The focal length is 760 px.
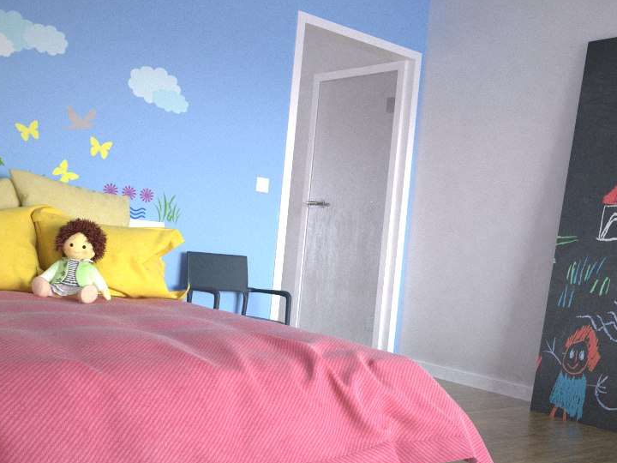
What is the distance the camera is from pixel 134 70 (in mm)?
3936

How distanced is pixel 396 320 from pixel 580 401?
159 centimetres

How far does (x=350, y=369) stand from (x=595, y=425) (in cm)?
209

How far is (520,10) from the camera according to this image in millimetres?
4555

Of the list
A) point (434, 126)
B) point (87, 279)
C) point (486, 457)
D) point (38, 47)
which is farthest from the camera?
point (434, 126)

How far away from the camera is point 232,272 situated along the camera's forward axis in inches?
167

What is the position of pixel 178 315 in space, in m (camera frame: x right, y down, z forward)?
(-0.46, 0.30, 2.74)

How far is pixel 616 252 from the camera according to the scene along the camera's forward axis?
3734 millimetres

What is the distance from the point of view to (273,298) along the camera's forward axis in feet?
14.7

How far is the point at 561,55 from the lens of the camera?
429 cm

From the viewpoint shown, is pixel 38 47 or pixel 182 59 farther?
pixel 182 59

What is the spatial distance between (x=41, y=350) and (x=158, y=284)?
1.47m

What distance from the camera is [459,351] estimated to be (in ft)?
15.3

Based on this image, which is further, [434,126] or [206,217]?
[434,126]

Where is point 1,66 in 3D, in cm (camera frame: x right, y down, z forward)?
(-139, -74, 356)

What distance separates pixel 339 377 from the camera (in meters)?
2.07

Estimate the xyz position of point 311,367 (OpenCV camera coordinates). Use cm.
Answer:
(1, 37, 205)

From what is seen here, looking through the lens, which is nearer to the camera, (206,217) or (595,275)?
(595,275)

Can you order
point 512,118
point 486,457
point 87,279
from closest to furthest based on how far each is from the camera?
point 486,457
point 87,279
point 512,118

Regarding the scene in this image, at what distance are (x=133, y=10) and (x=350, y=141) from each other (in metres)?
2.02

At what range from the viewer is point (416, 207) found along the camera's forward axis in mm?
5098

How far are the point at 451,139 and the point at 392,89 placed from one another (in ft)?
1.97

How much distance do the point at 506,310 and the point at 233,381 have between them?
2.87 metres
